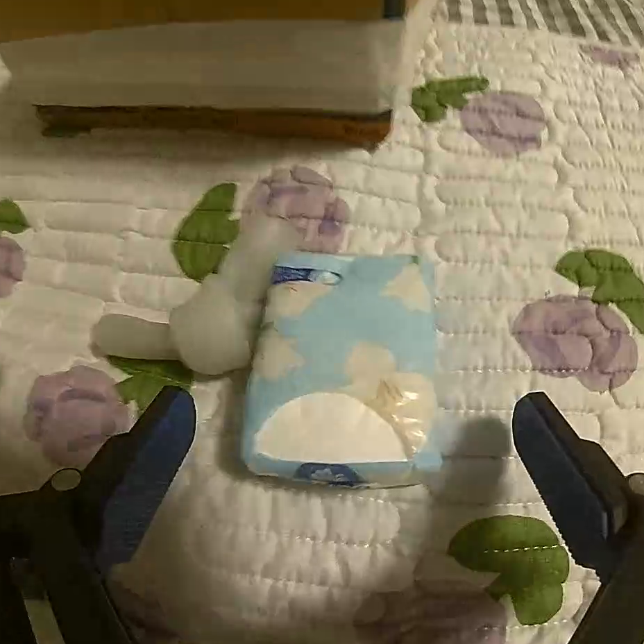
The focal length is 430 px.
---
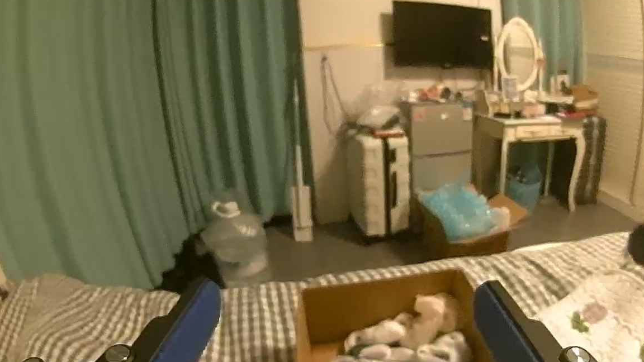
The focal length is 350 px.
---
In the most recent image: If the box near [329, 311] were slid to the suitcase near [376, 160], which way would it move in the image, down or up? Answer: up
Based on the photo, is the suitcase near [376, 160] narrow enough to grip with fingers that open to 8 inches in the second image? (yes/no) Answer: no
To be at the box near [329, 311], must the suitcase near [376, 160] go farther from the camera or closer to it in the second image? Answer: closer
